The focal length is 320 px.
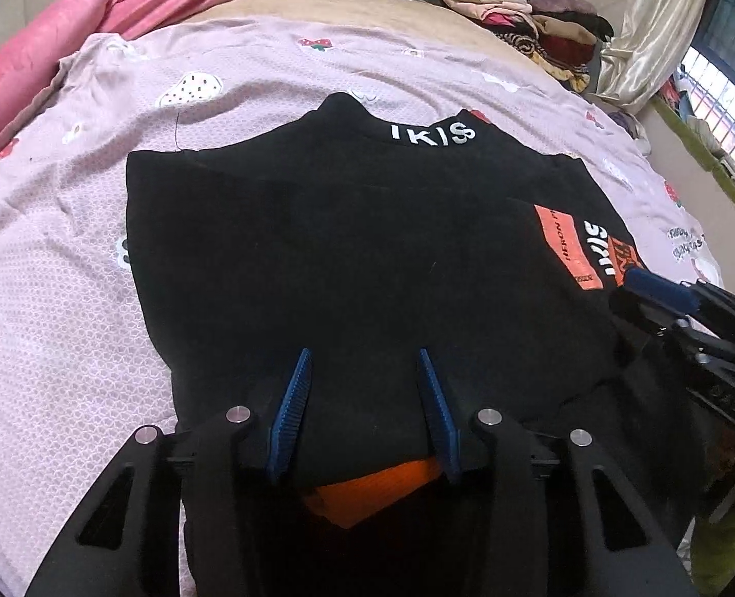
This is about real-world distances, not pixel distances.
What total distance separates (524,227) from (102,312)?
0.797 feet

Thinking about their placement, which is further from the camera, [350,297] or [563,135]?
[563,135]

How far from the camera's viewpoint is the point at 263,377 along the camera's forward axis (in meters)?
0.103

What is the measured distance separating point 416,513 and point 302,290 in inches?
3.79

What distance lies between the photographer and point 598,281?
0.568 feet

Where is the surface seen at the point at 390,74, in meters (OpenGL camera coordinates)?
(0.028, 0.258, -0.298)

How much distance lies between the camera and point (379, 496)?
0.296 ft

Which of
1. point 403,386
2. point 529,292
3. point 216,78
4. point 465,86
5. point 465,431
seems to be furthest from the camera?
point 465,86

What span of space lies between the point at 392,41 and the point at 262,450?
560 mm

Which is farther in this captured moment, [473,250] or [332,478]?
[473,250]

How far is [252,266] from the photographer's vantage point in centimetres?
12.6

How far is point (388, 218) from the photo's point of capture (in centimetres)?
15.7

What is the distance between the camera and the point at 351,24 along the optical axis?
49.7 cm

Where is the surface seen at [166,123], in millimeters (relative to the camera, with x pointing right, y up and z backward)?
(-144, 123, -166)

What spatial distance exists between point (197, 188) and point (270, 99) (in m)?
0.126

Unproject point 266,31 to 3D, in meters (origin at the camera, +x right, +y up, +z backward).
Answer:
(-0.150, 0.398, -0.329)

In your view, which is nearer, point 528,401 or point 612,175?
point 528,401

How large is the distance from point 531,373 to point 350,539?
0.101 meters

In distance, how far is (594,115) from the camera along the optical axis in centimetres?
50.5

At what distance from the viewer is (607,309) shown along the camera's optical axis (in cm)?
16.1

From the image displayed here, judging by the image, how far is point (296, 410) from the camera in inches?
3.55

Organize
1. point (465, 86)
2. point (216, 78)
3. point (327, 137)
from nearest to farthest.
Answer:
point (327, 137)
point (216, 78)
point (465, 86)

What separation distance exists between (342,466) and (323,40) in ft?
1.679
